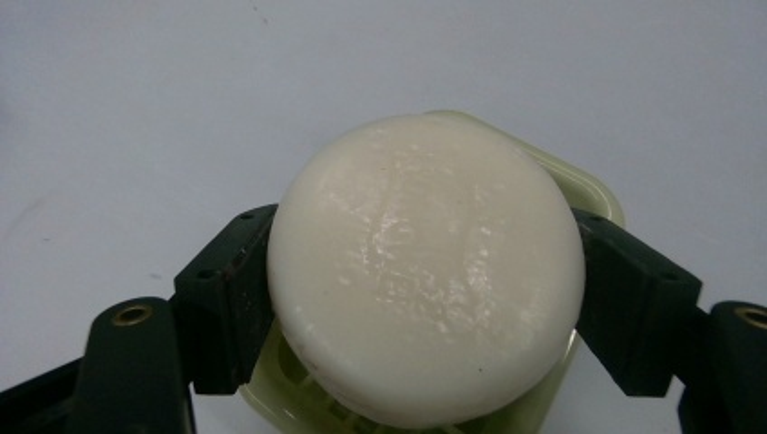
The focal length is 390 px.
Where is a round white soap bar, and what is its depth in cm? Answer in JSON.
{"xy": [427, 254], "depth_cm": 7.3}
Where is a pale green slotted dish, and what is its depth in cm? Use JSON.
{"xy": [283, 393], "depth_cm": 11.5}
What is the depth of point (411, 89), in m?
0.20
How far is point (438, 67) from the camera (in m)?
0.21
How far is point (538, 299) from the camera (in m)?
0.07
